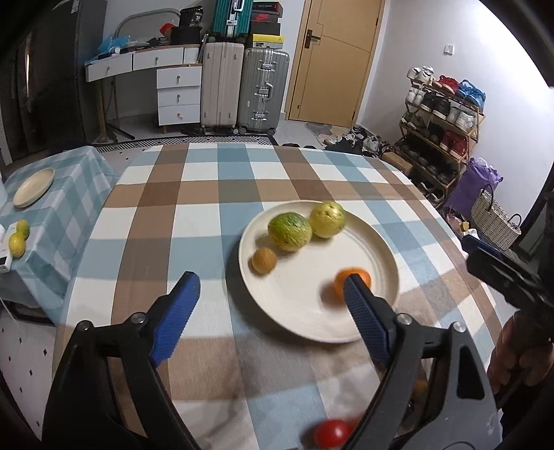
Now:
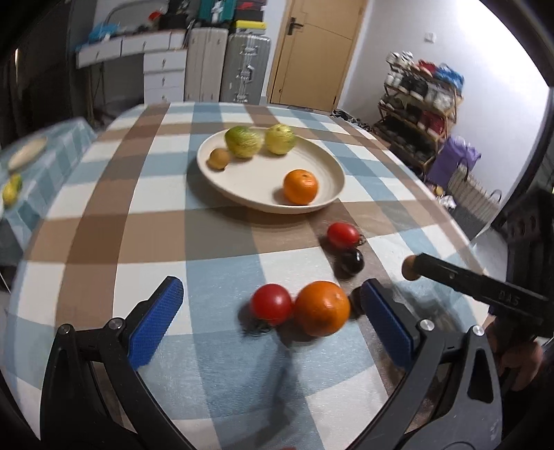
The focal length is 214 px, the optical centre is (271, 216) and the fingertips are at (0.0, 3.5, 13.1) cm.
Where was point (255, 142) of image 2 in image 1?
[304, 238]
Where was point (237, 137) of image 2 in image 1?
[284, 234]
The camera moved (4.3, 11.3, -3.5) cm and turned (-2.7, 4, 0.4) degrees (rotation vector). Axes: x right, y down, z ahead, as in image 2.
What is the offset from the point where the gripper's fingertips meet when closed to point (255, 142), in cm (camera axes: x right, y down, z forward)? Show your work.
Same point in image 1: (304, 238)
Lens distortion: small
Corrected for the turn = (304, 238) rotated by (2.7, -4, -0.4) degrees = (289, 228)
Shift in y = 228 − 142 = 86 px
Pixels from centre = 228 − 216 = 12 px
Depth = (focal length × move down − pixels from centre × move ahead) ÷ shift = (214 × 11.3 − 12 × (-3.5)) ÷ 86 = (2418.2 − (-42)) ÷ 86 = 2460.2 ÷ 86 = 28.6 cm
Right of the camera ≈ -2.3 cm
Down from the camera ≈ -10.4 cm
From the fingertips = (right, down, depth) − fingertips = (-2.3, -10.4, 28.6) − (0.0, 3.5, 13.1) = (-2.3, -13.9, 15.5) cm
If I closed now, would that point be between the fingertips? no
